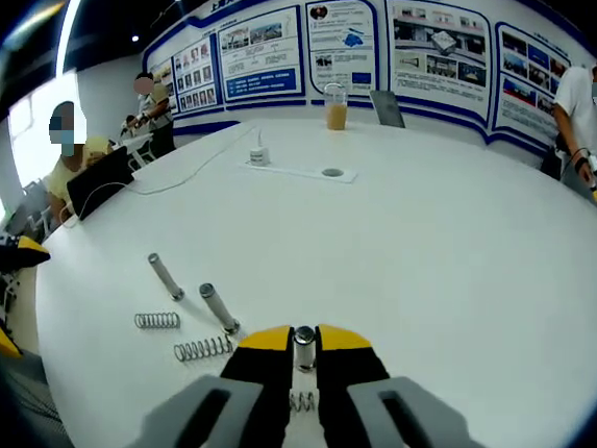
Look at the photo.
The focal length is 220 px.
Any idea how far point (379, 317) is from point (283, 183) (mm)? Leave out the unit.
287
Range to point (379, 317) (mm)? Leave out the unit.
171
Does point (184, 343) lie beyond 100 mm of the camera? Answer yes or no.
Yes
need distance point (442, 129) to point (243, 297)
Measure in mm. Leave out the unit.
2106
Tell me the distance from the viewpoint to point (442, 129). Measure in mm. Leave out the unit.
1532
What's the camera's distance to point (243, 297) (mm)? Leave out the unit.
201
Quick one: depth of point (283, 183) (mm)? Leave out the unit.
392
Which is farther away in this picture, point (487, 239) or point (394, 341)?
point (487, 239)
